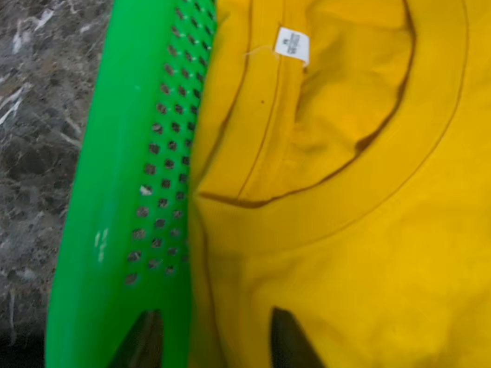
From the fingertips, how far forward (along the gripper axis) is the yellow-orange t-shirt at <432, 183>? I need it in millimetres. 49 mm
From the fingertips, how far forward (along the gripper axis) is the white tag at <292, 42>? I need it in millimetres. 91 mm
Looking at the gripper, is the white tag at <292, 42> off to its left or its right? Right
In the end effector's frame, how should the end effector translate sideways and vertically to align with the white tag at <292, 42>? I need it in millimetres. Right 36 mm, up 63 mm
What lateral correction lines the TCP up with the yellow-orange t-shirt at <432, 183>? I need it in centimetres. Right 9.1 cm
